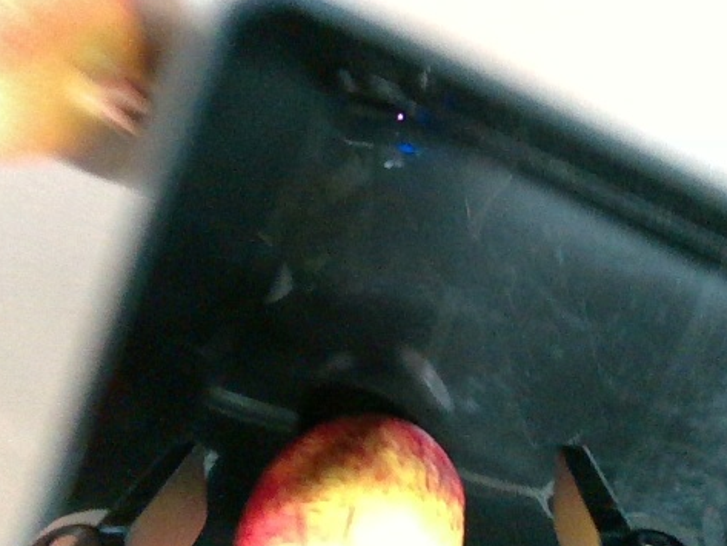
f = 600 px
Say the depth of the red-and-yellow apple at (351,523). Its depth is about 16 centimeters.
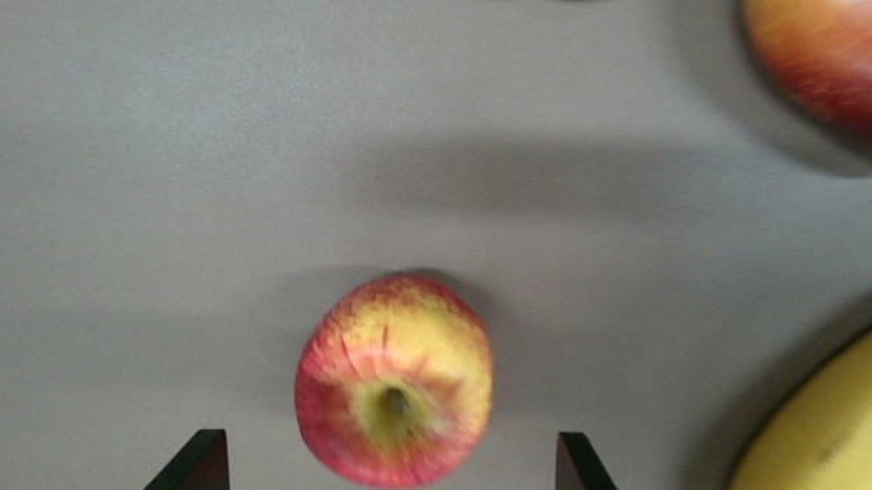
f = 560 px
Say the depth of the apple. Its depth is about 18 centimeters.
